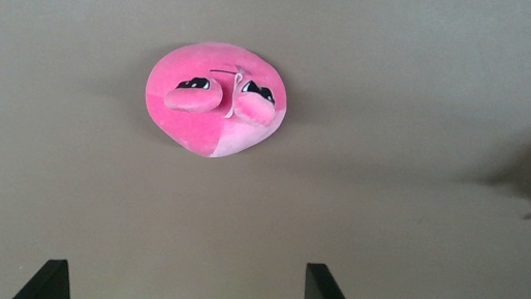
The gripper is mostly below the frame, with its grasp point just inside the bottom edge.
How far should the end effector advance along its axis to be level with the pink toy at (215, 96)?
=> About 26.5 cm
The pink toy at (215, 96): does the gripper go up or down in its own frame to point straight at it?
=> Up
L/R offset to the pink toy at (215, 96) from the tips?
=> Right: 1.3 cm
